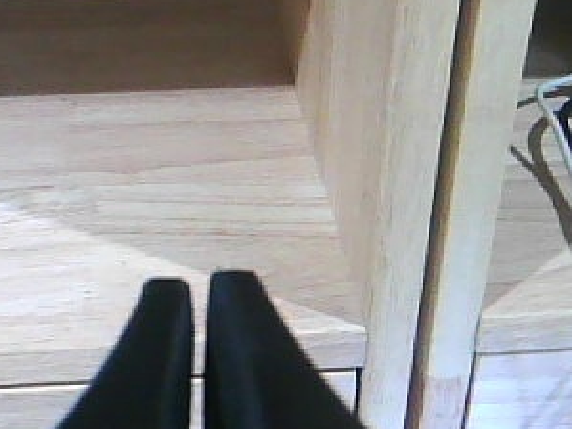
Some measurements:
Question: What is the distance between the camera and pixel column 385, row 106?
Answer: about 0.290 meters

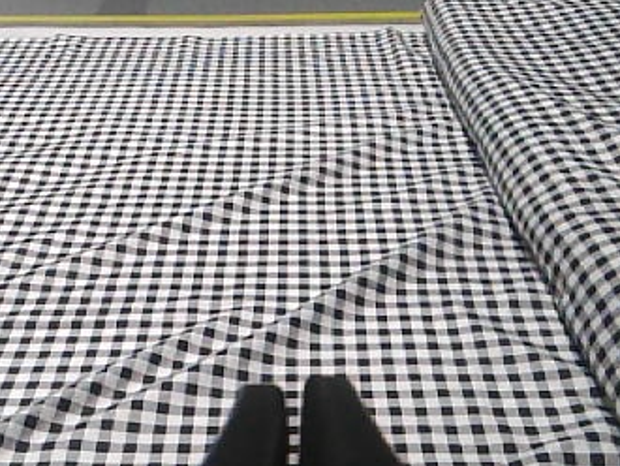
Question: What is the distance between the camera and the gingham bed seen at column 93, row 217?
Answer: about 0.935 meters

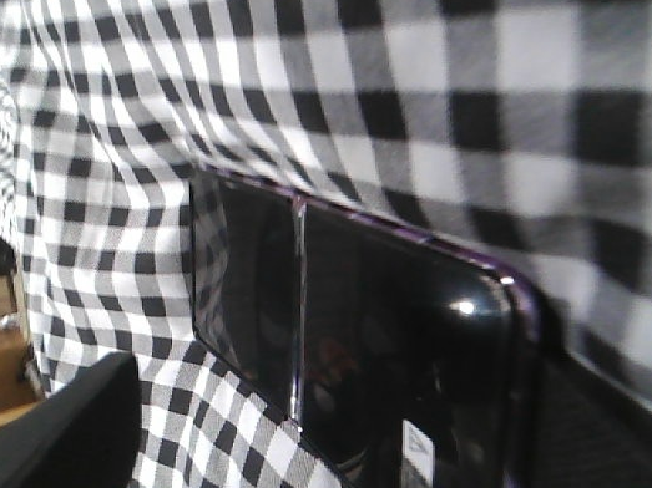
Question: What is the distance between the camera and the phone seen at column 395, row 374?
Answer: about 0.140 meters

